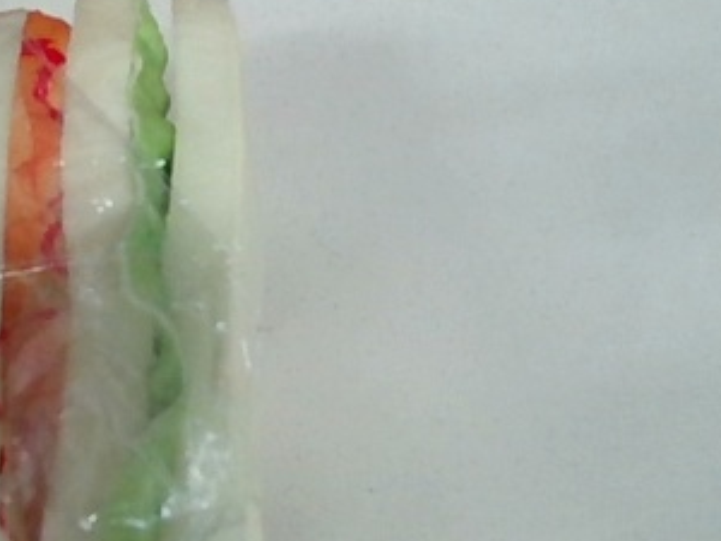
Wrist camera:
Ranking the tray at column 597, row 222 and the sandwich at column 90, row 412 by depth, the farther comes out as the tray.
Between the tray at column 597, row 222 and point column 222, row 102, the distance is 138 mm.
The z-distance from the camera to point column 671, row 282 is 275 mm.
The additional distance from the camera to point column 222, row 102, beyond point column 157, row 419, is 37 mm.
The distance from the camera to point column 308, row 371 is 255 mm.
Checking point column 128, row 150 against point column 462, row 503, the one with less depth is point column 128, row 150.
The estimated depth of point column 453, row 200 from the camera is 258 mm.
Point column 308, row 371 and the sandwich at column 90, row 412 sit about 134 mm from each other.
